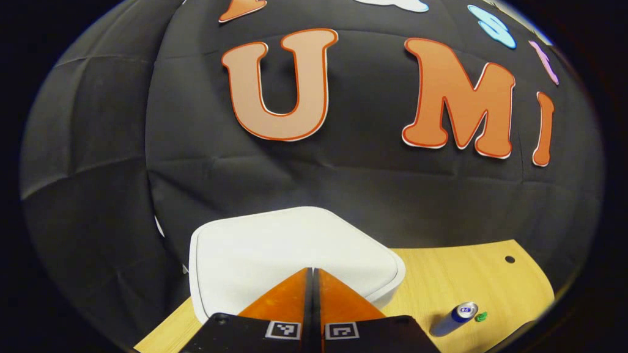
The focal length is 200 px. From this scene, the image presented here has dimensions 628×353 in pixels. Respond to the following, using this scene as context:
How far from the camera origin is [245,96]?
1.089 ft

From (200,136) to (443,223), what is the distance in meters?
0.59

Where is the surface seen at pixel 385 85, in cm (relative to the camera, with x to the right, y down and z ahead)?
(11.9, -17.1, 27.8)

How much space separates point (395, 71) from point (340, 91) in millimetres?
104

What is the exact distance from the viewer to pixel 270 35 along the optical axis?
272 millimetres

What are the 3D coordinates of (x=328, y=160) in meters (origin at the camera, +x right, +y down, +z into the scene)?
(0.026, -0.033, 0.360)

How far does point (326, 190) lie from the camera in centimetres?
38.3

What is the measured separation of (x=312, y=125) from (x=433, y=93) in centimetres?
21.9

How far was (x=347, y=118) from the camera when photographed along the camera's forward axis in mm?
320

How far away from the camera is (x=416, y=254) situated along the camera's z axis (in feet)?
1.26

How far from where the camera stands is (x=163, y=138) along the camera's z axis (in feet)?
1.33

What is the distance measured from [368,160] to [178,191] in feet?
1.67

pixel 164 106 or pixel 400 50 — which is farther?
pixel 164 106

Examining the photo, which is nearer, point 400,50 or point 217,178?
point 400,50

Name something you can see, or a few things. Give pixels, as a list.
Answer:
- white bin lid (287,248)

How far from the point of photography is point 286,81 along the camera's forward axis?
30.9cm

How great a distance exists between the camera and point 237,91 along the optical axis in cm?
33.1
